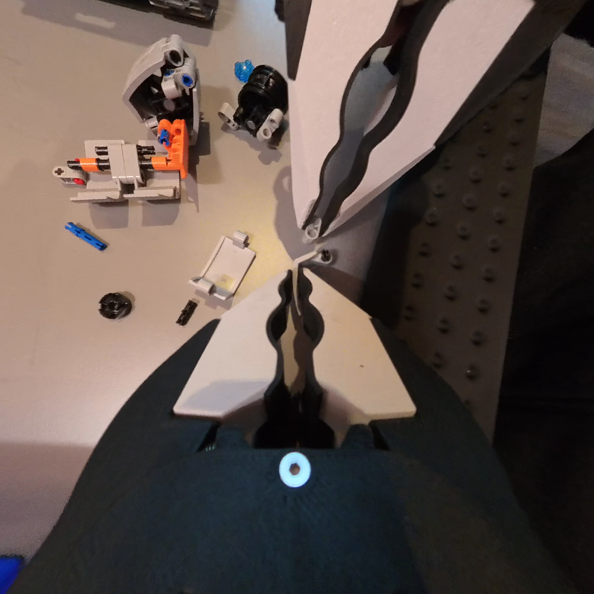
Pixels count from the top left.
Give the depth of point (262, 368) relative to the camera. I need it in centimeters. roughly 7.5 centimetres
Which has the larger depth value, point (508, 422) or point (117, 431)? point (508, 422)
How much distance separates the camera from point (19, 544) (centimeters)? roughly 12.7 centimetres
